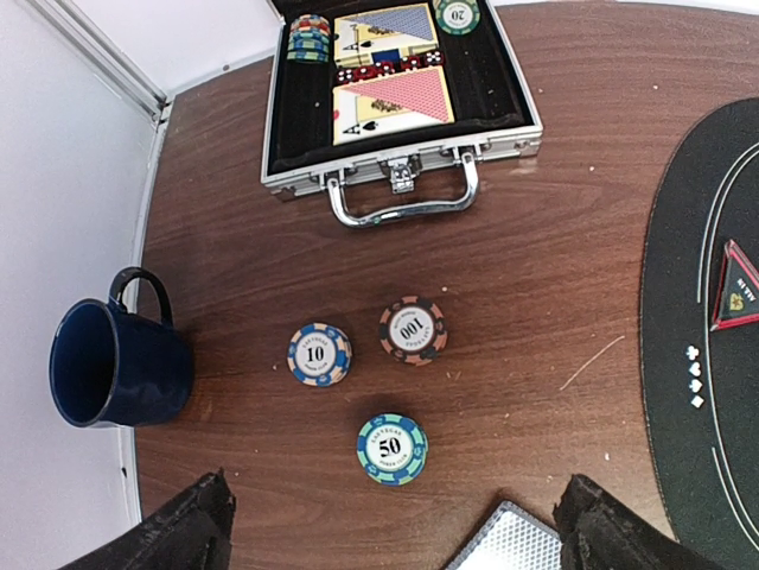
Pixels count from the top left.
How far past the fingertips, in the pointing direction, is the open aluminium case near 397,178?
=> 21.0 cm
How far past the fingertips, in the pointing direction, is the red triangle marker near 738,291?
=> 12.9 cm
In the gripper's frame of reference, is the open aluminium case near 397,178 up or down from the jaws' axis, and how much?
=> 5.1 cm up
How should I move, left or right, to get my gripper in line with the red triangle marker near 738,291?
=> right
